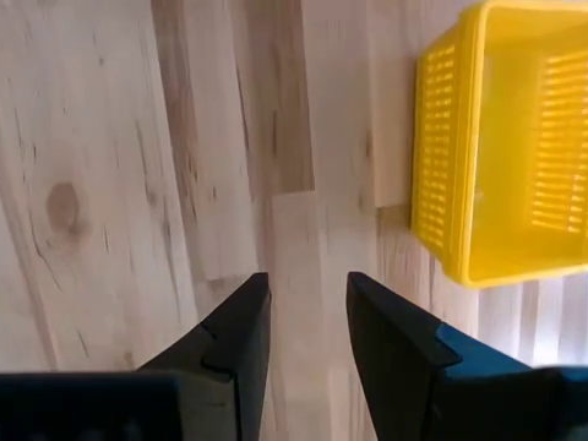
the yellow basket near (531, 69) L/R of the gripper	right
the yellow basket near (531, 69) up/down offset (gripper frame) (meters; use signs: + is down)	-0.059
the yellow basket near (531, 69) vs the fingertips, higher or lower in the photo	higher
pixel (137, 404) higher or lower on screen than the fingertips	lower
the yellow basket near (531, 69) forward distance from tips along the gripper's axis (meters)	0.198
